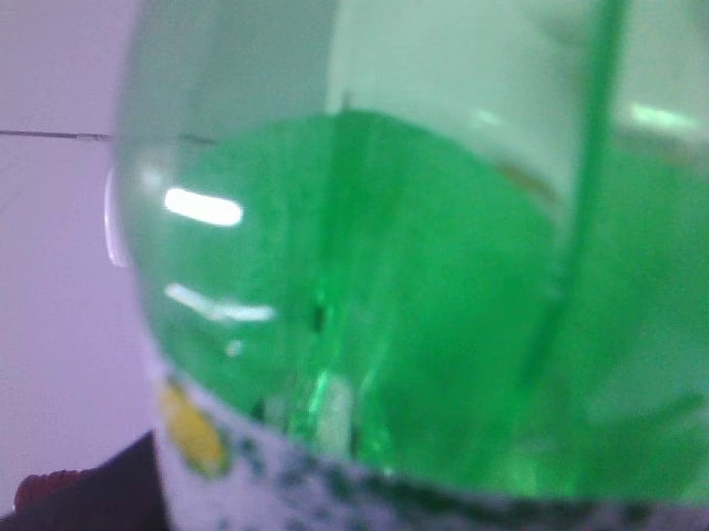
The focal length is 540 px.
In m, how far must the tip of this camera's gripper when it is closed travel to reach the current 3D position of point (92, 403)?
0.401

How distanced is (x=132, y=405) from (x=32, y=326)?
99 mm

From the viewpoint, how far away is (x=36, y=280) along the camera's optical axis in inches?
15.87

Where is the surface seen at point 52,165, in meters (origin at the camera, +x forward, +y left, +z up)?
(0.380, 0.212, 0.059)

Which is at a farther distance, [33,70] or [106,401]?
[106,401]

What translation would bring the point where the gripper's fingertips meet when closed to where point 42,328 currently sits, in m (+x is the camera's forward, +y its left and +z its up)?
(0.296, 0.242, -0.027)

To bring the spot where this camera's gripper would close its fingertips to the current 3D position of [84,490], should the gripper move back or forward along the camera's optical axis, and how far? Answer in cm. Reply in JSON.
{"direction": "back", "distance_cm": 5.1}

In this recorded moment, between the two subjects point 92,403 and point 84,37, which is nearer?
point 84,37

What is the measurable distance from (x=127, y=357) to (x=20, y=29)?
0.804ft

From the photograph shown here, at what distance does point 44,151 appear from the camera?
1.235ft

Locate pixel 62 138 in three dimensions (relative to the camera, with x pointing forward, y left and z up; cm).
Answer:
(37.7, 20.3, 7.7)

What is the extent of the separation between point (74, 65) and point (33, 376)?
0.786 feet

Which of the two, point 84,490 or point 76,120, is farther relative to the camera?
point 76,120

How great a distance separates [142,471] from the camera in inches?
2.89

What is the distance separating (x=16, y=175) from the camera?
378 mm

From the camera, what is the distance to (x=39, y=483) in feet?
0.822

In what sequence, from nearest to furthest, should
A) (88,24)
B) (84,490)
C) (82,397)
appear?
1. (84,490)
2. (88,24)
3. (82,397)

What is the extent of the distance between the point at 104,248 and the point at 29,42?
0.145 metres

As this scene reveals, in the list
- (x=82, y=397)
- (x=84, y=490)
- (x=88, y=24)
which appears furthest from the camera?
(x=82, y=397)

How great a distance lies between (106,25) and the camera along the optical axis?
0.359 metres

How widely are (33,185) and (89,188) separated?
0.116 feet

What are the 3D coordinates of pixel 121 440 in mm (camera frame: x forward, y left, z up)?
(457, 197, -159)

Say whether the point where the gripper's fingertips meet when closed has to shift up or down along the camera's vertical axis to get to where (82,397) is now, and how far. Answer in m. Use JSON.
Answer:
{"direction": "down", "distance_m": 0.086}

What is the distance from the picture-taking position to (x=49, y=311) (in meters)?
0.413

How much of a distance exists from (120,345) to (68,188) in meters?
0.128

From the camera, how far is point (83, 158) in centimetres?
38.4

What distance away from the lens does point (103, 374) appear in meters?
0.438
